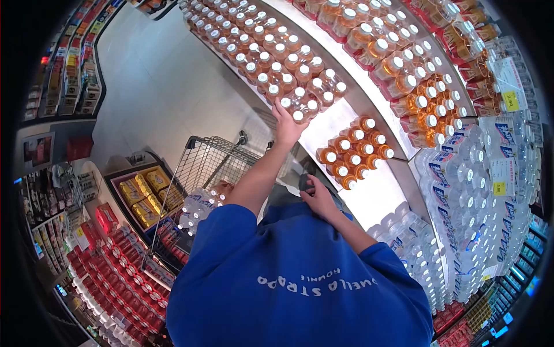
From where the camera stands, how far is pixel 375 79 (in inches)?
15.74

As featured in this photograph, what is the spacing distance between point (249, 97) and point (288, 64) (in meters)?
0.954

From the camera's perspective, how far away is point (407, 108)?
1.180 feet

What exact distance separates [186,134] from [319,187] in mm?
1470

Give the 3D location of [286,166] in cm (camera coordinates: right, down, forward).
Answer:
(2.8, -12.1, 146.7)

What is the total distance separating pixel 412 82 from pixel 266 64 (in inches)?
17.95

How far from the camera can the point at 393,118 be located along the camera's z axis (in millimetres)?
443

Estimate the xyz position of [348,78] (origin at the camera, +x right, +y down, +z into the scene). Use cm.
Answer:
(20.2, -32.1, 46.0)

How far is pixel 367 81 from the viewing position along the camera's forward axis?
16.78 inches

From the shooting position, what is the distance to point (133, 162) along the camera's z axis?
120.2 centimetres

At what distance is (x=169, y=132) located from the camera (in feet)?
4.723

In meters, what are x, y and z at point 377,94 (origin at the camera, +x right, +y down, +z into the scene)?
(0.282, -0.259, 0.433)

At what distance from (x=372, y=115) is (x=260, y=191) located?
1.440 ft

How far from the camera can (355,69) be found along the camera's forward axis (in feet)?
1.377

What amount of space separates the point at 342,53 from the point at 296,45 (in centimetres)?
18.2

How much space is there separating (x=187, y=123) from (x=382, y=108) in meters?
1.590

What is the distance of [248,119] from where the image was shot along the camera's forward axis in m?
1.400

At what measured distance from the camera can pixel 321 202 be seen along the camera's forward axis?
499 mm
